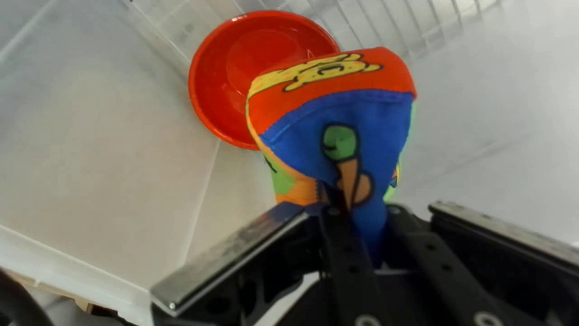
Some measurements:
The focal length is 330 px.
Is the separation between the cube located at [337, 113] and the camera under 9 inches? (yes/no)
yes
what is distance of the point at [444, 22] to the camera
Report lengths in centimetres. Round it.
approximately 35 centimetres
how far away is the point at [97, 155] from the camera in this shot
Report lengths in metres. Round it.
approximately 0.24 metres
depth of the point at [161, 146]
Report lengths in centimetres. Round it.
approximately 30 centimetres
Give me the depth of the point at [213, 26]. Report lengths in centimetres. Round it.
approximately 33 centimetres
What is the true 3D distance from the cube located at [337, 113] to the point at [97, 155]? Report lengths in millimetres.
approximately 194 millimetres
